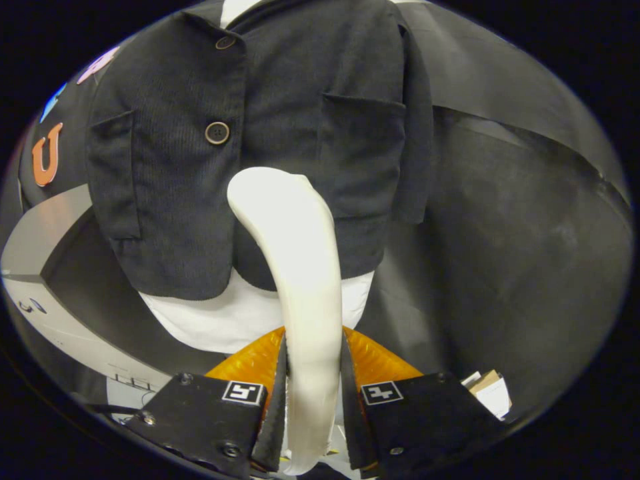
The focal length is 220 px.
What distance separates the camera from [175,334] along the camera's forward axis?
250 mm

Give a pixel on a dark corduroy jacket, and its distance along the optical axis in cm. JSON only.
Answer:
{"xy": [259, 133], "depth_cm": 13.8}

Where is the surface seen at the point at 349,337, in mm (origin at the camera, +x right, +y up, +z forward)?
(19, -70, 122)

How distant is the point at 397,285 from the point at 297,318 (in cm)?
68.3

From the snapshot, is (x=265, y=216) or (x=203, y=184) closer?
(x=265, y=216)

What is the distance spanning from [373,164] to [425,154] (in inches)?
3.36

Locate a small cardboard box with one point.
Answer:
[489,390]

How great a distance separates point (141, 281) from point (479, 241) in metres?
0.611

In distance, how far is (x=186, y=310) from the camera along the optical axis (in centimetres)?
22.6

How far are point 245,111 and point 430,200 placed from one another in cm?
50.3

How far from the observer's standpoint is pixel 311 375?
0.319ft

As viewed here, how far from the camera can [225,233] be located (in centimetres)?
17.5

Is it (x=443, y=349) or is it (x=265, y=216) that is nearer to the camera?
(x=265, y=216)

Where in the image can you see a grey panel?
(526, 219)

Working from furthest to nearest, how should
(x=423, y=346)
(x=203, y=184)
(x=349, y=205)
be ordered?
1. (x=423, y=346)
2. (x=349, y=205)
3. (x=203, y=184)

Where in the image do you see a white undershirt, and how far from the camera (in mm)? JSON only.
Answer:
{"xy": [219, 321], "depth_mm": 248}

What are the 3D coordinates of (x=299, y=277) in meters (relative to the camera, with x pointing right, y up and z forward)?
(-0.011, -0.022, 0.112)

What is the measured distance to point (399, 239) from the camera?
0.652 meters

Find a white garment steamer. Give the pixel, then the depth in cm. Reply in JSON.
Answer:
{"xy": [292, 253], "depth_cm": 11.4}

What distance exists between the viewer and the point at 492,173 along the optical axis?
1.014 ft

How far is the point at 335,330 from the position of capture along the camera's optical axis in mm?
110

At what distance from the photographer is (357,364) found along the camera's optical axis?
0.091 metres
